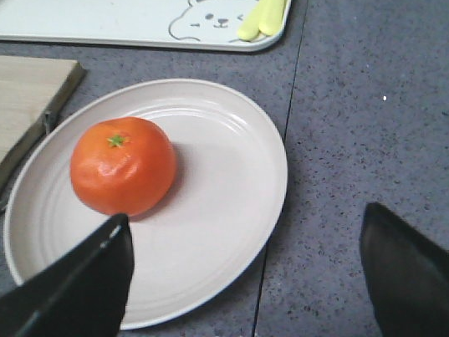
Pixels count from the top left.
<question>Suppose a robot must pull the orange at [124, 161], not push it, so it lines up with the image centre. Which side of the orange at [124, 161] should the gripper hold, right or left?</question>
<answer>Right</answer>
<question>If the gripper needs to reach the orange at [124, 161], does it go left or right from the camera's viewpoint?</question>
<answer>Left</answer>
